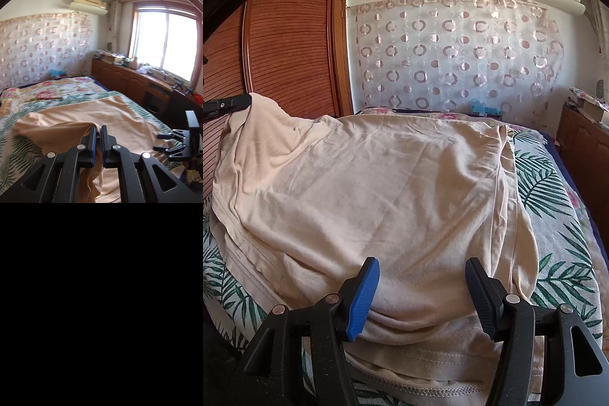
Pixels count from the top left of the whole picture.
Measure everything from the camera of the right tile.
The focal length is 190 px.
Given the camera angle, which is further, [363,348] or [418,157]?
[418,157]

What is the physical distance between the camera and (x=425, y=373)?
7.0 centimetres

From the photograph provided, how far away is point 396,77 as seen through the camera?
180.0 centimetres

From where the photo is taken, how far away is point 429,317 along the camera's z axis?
0.092 meters

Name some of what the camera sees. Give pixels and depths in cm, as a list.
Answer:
- leaf-print bed (557, 225): 14.6 cm
- beige shirt (373, 193): 20.4 cm

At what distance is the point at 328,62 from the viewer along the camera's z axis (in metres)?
1.022

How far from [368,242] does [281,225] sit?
97mm

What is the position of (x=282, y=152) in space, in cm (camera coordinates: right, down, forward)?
(-22.6, -9.3, 29.0)

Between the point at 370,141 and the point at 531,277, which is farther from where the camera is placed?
the point at 370,141

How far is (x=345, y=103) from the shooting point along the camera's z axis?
79.77 inches

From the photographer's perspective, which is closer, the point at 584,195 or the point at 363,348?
the point at 363,348

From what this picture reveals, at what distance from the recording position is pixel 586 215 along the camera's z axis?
0.489 metres

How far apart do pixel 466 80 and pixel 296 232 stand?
2.048 meters

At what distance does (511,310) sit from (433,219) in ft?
0.351

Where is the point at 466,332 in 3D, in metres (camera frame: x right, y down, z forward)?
(0.031, 0.069, 0.084)

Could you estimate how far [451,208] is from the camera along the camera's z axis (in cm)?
16.7

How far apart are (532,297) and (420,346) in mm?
82

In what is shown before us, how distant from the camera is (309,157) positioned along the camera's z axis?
11.70 inches
